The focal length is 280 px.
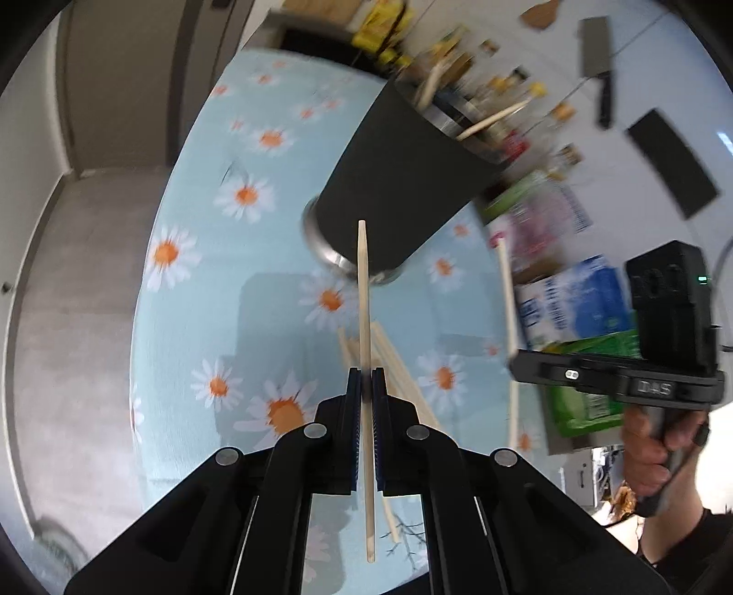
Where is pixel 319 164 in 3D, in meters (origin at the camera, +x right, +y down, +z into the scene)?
(-0.058, -0.170, 0.304)

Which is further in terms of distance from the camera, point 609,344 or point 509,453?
point 609,344

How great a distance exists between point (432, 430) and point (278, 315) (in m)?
0.163

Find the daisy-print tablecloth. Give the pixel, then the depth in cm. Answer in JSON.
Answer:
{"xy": [205, 298], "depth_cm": 18.9}

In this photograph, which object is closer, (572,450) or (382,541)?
(382,541)

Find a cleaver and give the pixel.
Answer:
[601, 68]

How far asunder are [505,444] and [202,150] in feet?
1.548

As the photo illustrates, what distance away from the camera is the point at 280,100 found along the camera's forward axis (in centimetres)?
33.1

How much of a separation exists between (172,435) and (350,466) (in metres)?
0.150

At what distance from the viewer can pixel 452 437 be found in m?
0.240

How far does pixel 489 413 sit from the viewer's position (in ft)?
0.897

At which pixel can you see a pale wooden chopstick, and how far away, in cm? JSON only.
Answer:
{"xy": [362, 283], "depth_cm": 13.6}

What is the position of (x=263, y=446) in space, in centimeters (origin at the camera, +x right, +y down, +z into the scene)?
(-7.2, 9.7, 16.8)

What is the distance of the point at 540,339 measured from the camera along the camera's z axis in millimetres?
344

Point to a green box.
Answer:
(590, 398)

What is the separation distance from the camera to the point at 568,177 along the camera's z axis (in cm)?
35.5

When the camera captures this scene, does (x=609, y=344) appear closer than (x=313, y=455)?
No

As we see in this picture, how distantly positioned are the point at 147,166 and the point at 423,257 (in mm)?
1564

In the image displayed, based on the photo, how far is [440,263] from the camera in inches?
12.94

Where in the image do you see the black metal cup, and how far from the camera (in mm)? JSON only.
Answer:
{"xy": [394, 192], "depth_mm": 178}

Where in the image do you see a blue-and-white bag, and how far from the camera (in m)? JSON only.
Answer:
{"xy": [573, 302], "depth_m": 0.312}

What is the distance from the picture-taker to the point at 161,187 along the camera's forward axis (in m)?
1.042

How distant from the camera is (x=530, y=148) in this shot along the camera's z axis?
1.213 ft
